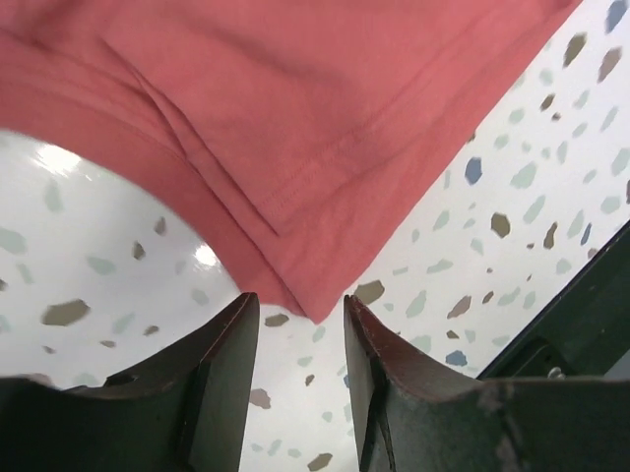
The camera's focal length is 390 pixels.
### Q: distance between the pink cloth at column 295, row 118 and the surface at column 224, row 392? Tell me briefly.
~134 mm

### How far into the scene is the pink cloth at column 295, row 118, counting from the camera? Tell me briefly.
Approximately 186 mm.

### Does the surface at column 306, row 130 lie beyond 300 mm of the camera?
no

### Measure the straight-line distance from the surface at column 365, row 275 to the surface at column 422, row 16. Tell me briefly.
Roughly 141 mm.

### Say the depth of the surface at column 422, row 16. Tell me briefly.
Somewhere near 188 mm.

